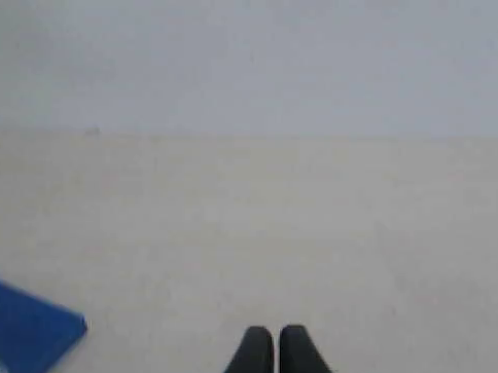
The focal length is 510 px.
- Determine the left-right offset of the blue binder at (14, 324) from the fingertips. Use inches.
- 7.5 in left
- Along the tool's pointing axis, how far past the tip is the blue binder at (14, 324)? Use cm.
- approx. 22.5 cm
